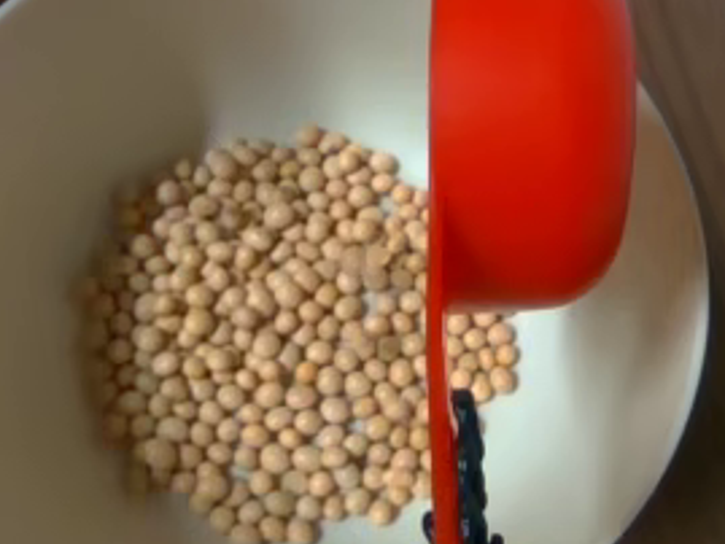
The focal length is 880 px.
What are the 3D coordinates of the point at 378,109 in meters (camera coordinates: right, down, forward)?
(0.005, -0.045, 0.249)

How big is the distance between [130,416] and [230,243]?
52 mm

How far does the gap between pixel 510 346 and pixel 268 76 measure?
0.322 feet

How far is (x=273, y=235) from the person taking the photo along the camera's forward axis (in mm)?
240

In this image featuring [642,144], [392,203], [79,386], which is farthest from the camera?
[392,203]

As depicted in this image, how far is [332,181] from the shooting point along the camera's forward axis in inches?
9.83

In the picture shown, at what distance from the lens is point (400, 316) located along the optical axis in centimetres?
23.7

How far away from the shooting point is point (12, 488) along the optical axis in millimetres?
179

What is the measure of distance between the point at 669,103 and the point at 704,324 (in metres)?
0.17

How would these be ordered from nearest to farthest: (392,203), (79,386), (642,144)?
(642,144) → (79,386) → (392,203)

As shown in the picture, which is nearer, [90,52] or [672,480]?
[90,52]

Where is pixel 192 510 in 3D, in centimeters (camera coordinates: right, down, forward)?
(-4.1, 5.9, 21.5)

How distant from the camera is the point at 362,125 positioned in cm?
25.3

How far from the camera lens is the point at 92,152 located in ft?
0.74

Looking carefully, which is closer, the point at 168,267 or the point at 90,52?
the point at 90,52

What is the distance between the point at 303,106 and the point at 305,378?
77 mm

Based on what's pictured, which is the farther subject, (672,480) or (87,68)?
(672,480)

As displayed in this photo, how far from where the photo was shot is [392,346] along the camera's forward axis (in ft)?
0.77

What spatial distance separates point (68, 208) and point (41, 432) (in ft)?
0.19

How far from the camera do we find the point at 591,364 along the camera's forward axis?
0.694ft

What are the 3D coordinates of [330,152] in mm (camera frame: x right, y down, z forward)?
(-9, -34, 254)

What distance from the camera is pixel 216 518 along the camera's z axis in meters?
0.21

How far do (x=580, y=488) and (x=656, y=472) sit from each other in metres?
0.03
